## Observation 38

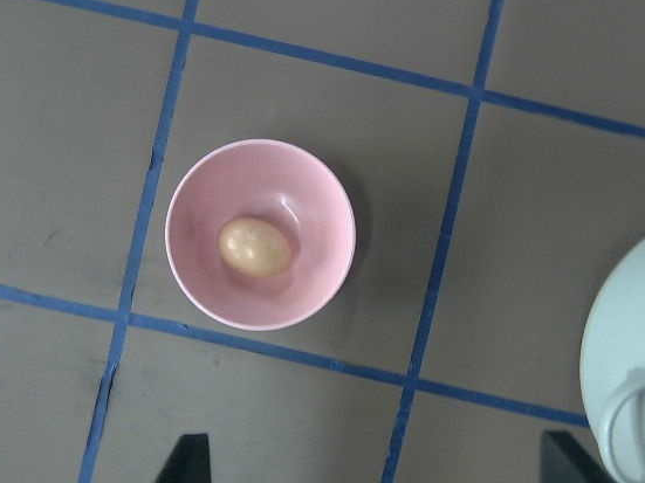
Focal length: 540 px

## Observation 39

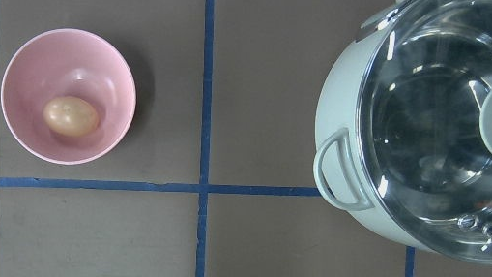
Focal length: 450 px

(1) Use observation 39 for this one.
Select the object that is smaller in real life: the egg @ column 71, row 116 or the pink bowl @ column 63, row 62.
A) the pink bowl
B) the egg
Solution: B
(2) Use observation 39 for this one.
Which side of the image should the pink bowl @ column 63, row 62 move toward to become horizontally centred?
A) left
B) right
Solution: B
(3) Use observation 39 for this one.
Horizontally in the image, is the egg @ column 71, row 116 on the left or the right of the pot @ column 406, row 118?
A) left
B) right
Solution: A
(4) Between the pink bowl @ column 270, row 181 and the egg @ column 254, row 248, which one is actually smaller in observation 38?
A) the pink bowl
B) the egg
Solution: B
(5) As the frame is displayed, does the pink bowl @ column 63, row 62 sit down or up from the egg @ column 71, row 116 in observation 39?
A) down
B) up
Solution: B
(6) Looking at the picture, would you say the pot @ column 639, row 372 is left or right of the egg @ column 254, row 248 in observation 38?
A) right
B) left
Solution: A
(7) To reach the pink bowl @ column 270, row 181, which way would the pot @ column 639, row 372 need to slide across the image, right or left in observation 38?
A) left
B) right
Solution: A
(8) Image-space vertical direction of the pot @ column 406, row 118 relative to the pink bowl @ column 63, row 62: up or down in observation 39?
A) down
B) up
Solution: A
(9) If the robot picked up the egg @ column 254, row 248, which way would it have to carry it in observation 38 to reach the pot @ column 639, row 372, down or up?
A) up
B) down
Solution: B
